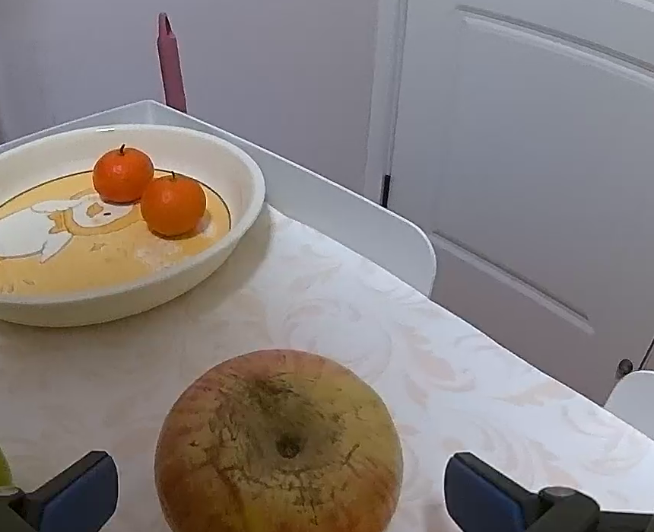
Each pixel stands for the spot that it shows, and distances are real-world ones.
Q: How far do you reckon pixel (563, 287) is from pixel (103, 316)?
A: ~115.3 cm
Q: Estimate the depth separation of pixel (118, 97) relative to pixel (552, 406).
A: 66.0 cm, approximately.
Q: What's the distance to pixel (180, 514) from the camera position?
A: About 13.9 cm from the camera.
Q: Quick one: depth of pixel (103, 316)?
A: The depth is 24.6 cm.
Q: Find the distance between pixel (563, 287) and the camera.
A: It's 120.7 cm away.
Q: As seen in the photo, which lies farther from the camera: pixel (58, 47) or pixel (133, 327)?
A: Pixel (58, 47) sits farther back.
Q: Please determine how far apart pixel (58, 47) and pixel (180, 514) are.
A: roughly 84.7 cm
